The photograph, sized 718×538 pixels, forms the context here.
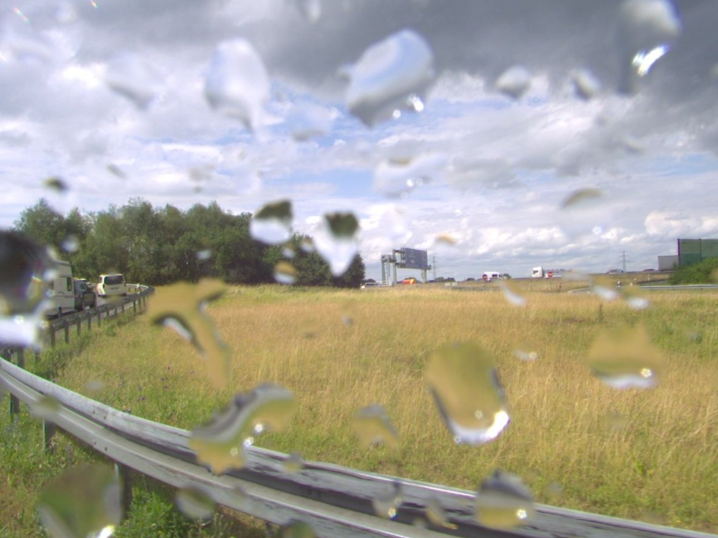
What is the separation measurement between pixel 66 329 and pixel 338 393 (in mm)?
12272

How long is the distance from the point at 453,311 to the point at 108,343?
14.9 meters

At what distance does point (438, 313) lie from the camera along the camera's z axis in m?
26.0

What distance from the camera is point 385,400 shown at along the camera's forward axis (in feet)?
29.6

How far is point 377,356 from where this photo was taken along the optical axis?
15125 mm

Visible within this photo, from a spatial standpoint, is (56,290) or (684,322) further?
(56,290)

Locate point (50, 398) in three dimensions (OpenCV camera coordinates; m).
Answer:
(-2.67, 1.08, 5.05)

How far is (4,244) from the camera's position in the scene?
78.0 metres

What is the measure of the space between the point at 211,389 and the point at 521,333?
12.9 meters

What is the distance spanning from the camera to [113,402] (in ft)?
24.9

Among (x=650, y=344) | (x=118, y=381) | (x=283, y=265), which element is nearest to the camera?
(x=118, y=381)

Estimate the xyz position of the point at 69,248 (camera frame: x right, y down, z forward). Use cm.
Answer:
(-3860, -261, 7855)

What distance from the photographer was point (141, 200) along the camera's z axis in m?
79.7

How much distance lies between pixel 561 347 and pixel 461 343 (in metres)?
3.36

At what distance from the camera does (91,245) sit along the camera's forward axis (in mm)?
76240

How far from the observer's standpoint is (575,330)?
21.9m

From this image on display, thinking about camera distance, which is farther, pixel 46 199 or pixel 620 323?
pixel 46 199

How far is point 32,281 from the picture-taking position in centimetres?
2308

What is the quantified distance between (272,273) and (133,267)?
17.3m

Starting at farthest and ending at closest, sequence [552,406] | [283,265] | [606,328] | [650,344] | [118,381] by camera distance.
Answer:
1. [283,265]
2. [606,328]
3. [650,344]
4. [118,381]
5. [552,406]

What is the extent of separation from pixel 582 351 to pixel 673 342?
133 inches

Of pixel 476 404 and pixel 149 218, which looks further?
pixel 149 218

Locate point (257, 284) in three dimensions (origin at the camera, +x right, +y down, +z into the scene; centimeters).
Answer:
(-1163, 171, 6802)
